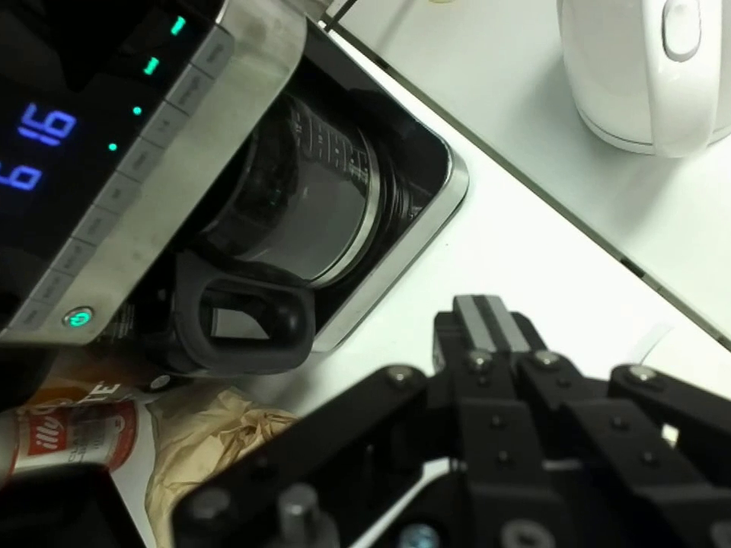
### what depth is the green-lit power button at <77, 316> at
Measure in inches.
Estimated at 9.8 inches.

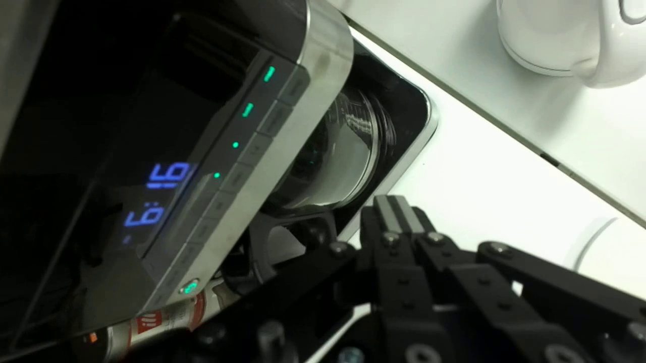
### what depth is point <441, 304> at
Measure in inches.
Estimated at 4.3 inches.

